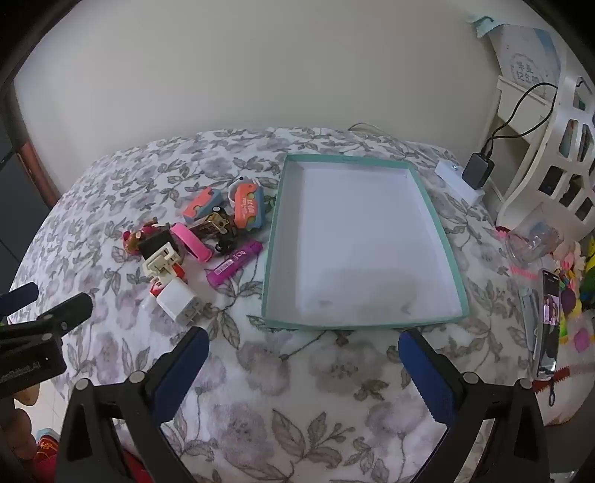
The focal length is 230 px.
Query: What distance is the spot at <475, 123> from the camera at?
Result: 15.9 inches.
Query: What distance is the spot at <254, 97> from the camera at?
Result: 18.6 inches.
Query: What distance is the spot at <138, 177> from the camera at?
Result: 17.0 inches.
